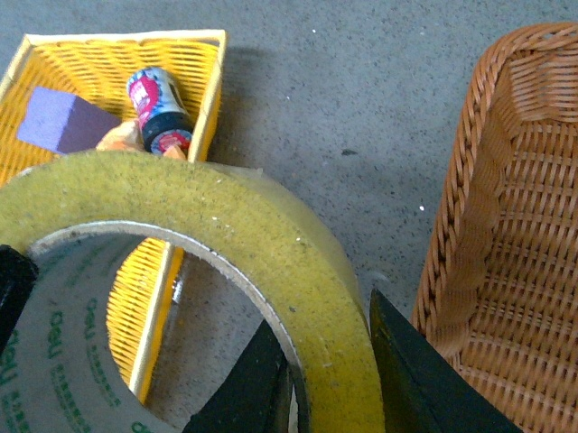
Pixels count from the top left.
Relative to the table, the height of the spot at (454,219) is 7 cm.
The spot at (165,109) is 5 cm above the table.
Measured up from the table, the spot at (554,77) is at 5 cm.
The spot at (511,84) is 5 cm above the table.
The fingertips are 19 cm off the table.
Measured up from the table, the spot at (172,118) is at 5 cm.
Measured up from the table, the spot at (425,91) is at 0 cm.
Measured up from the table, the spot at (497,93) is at 6 cm.
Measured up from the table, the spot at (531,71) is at 5 cm.
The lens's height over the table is 29 cm.
